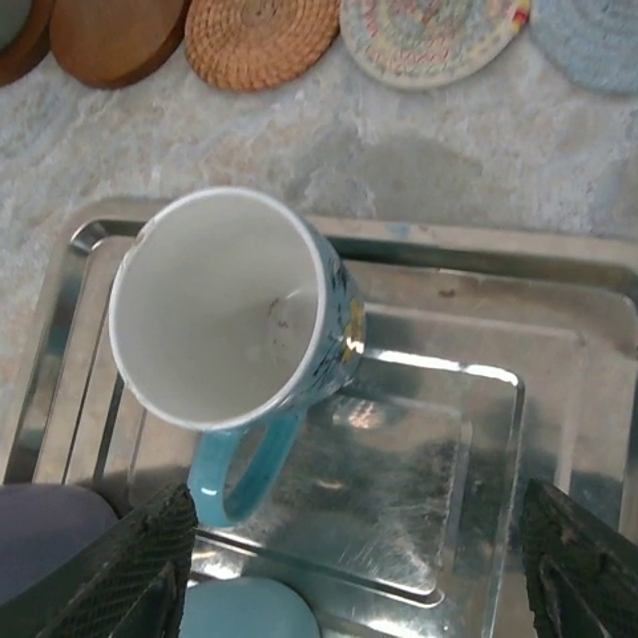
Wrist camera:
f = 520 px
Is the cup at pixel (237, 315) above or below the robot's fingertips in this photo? above
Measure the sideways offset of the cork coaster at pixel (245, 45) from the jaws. left: 67 mm
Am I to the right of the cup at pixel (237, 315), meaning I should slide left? yes
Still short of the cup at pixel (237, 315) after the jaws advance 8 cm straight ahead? yes
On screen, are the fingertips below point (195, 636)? no
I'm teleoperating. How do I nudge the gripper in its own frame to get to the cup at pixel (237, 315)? left: 57 mm / down: 37 mm / forward: 159 mm
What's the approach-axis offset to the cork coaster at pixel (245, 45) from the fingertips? 284 mm
